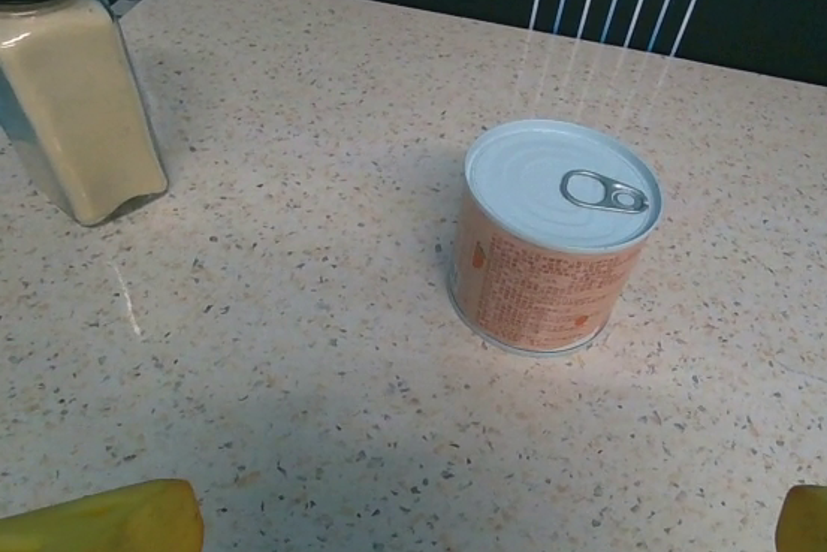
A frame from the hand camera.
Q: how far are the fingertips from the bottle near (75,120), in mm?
216
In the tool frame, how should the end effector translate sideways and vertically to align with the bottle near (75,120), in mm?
152 to the left, 36 up
